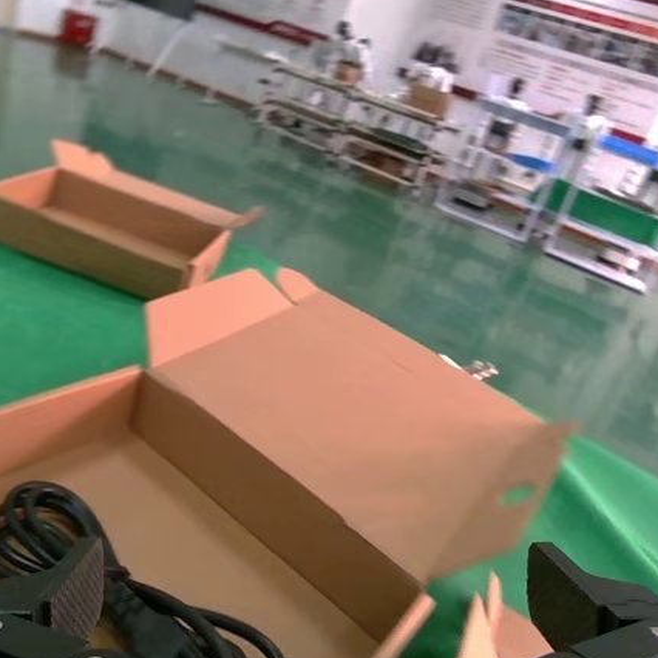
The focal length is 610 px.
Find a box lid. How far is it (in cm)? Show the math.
Position in the image: (411, 448)
Opposite edges: (146, 307), (528, 521)
Span in pixels = √((528 − 146)² + (521 − 307)²) = 438 px
Actual span ≈ 29.8 cm
Distance from the camera = focal length × actual span / span in pixels = 610 × 29.8 / 438 = 41.5 cm
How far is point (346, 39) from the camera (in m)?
6.220
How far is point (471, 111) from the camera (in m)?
5.891
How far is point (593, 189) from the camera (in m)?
5.130
